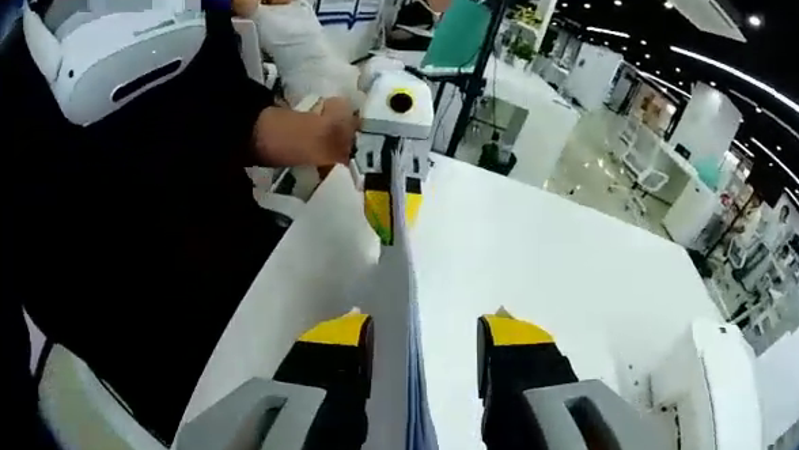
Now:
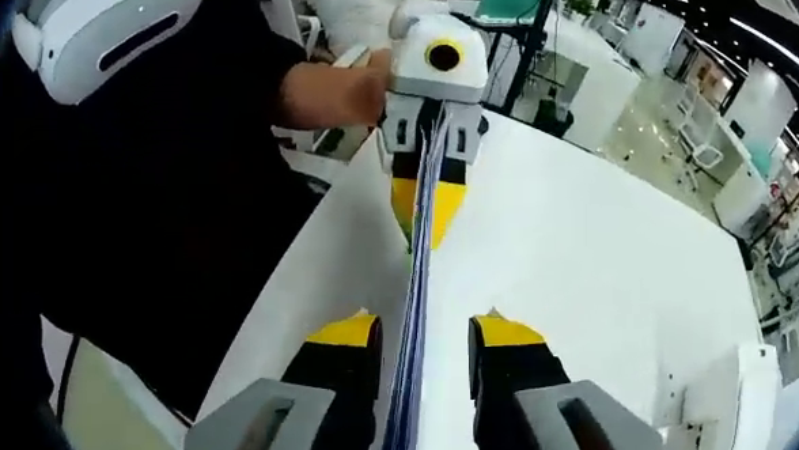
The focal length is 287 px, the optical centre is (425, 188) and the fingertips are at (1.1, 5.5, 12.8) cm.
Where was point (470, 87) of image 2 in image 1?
[422, 125]
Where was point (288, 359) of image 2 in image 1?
[277, 360]
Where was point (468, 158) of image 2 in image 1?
[421, 178]
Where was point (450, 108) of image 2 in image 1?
[406, 141]
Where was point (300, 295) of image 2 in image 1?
[280, 305]
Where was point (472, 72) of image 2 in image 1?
[423, 113]
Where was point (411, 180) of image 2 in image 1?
[383, 192]
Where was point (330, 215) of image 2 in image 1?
[300, 239]
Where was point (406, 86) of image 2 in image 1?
[372, 126]
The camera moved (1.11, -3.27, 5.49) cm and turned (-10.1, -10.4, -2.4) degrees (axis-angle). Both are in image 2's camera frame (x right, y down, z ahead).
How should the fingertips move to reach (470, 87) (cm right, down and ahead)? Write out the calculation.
Match in image 1: (422, 125)
Lens distortion: too large to triangulate
Depth by eye: about 21.2 cm
Right of the camera: about 3.6 cm
Down from the camera: about -7.8 cm
From the fingertips = (right, down, depth) - fingertips = (3.6, -7.8, 21.2) - (1.1, 5.5, 12.8) = (2.5, -13.3, 8.4) cm
Is that point where the fingertips would close? no
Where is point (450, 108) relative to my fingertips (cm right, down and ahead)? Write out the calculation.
Match in image 1: (406, 141)
Lens distortion: too large to triangulate
Depth by eye: about 22.4 cm
Right of the camera: about 2.0 cm
Down from the camera: about -6.5 cm
From the fingertips = (right, down, depth) - fingertips = (2.0, -6.5, 22.4) - (1.1, 5.5, 12.8) = (0.9, -12.0, 9.6) cm
Is that point where the fingertips would close? no
